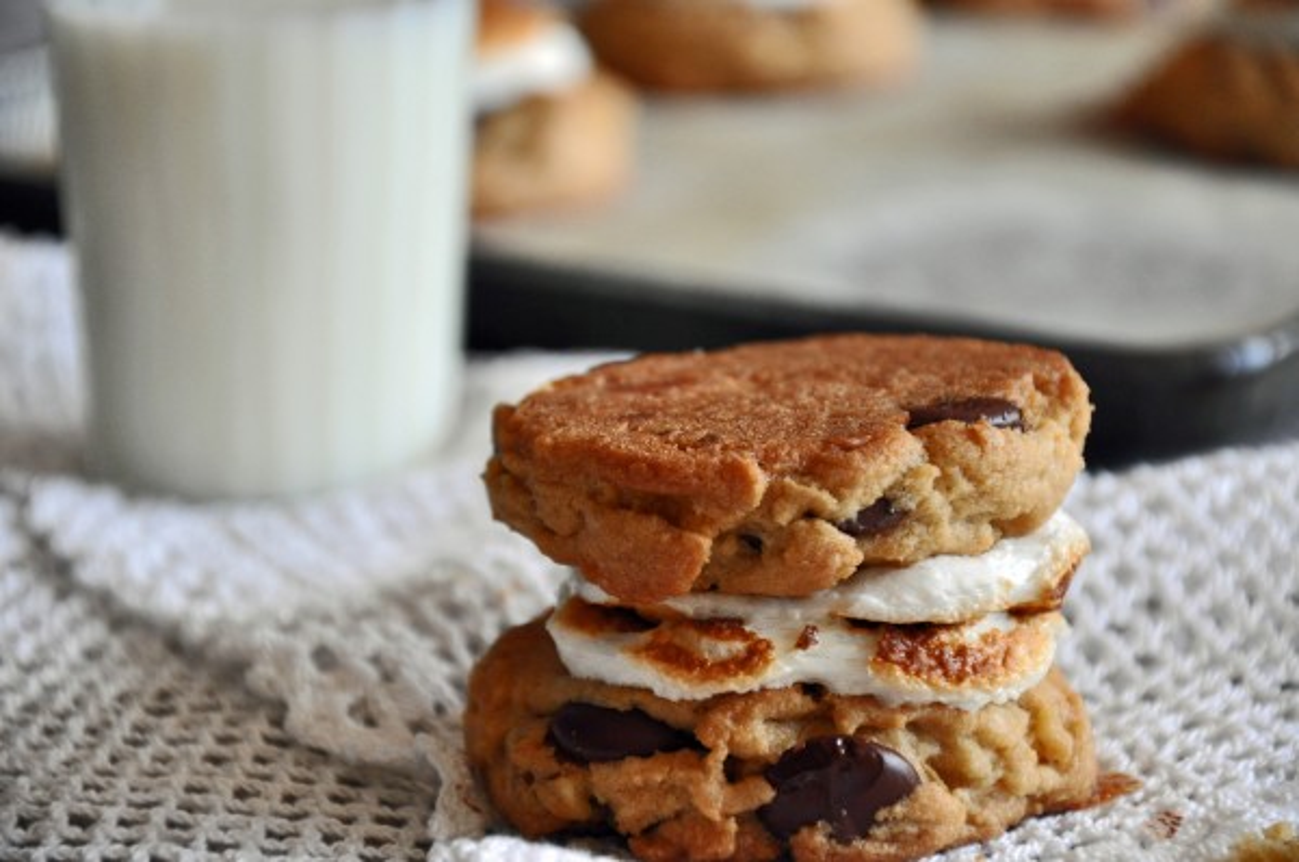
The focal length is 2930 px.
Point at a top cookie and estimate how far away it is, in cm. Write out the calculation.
Location: (789, 462)
Edges: (490, 492), (1087, 427)
Span in the image = sqrt((1087 - 490)^2 + (492 - 427)^2) = 601 px
True span: about 6.6 cm
Depth = focal length * true span / span in the image = 2930 * 6.6 / 601 = 32.2 cm
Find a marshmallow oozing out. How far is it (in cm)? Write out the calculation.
Location: (843, 631)
Edges: (561, 652), (1059, 614)
Span in the image = sqrt((1059 - 561)^2 + (652 - 614)^2) = 499 px
True span: about 5.5 cm
Depth = focal length * true span / span in the image = 2930 * 5.5 / 499 = 32.3 cm
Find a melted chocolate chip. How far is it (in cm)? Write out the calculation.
Location: (834, 787)
Edges: (758, 808), (914, 769)
Span in the image = sqrt((914 - 758)^2 + (808 - 769)^2) = 161 px
True span: about 1.7 cm
Depth = focal length * true span / span in the image = 2930 * 1.7 / 161 = 30.9 cm
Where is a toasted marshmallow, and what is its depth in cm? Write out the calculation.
Location: (912, 585)
Edges: (574, 594), (1085, 555)
Span in the image = sqrt((1085 - 574)^2 + (594 - 555)^2) = 512 px
True span: about 5.6 cm
Depth = focal length * true span / span in the image = 2930 * 5.6 / 512 = 32.0 cm
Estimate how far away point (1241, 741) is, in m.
0.346
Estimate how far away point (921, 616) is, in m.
0.320
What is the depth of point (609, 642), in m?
0.328
